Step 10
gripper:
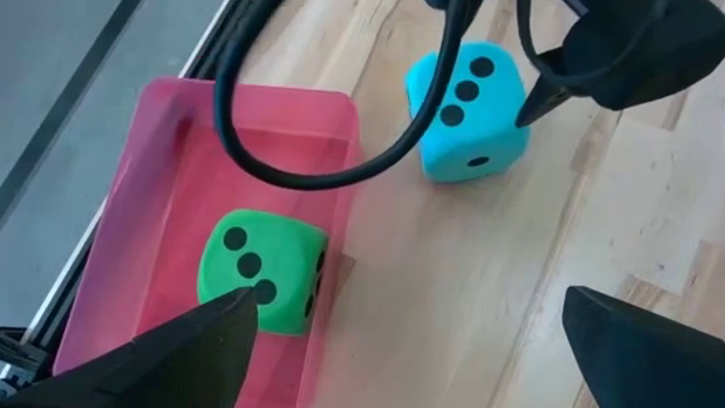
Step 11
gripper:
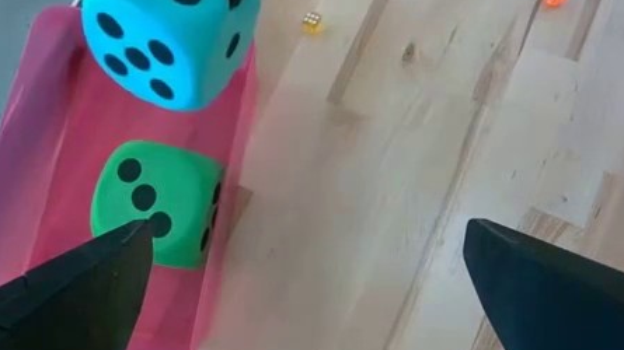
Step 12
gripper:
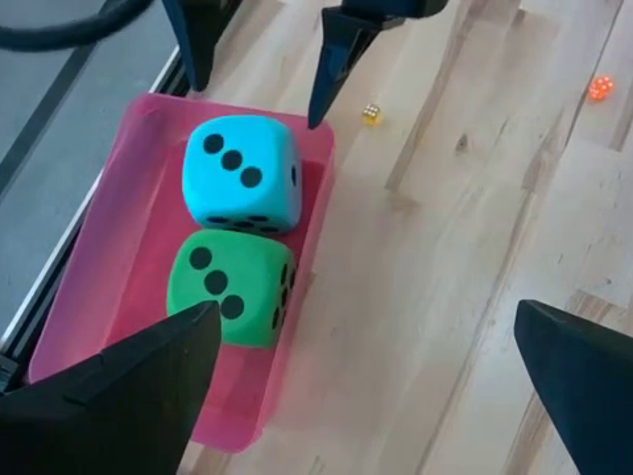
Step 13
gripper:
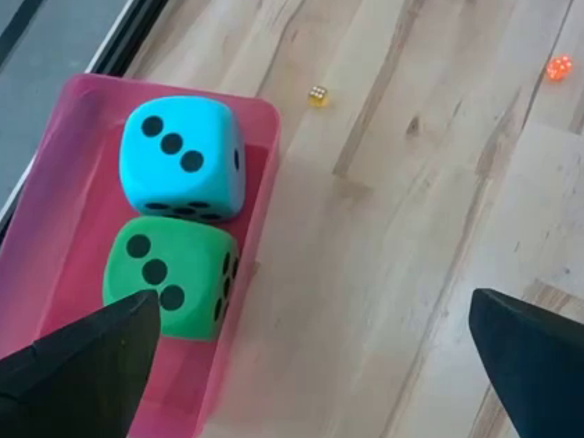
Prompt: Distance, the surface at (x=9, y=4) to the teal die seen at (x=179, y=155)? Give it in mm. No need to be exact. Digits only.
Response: 1739

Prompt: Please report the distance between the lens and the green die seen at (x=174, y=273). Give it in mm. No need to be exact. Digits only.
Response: 297

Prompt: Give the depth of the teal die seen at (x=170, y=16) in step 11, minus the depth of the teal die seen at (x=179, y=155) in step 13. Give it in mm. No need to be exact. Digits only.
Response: -97

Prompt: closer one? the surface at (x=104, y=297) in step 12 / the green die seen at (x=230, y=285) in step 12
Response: green die seen at (x=230, y=285) in step 12

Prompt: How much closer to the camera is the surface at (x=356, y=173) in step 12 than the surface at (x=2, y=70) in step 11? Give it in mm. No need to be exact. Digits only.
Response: 979

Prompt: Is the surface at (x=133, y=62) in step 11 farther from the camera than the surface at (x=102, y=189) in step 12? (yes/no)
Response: no

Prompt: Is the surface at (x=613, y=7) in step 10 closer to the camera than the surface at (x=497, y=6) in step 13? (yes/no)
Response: yes

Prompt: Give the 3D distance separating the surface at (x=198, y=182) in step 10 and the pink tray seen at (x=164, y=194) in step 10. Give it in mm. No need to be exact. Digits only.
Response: 32

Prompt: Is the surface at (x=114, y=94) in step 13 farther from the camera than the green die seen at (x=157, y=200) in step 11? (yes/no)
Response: yes

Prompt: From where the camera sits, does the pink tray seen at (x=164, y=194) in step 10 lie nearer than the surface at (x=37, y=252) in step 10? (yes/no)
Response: yes

